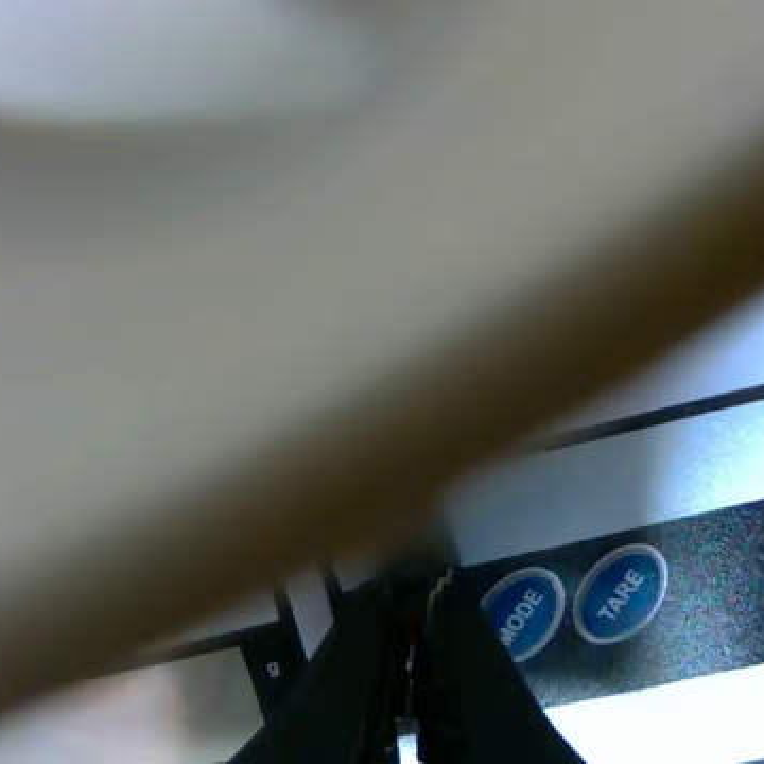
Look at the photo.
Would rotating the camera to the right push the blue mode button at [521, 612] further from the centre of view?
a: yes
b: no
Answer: b
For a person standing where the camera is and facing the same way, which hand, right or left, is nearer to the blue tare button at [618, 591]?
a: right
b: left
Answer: a
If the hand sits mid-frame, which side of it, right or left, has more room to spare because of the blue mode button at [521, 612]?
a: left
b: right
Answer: a
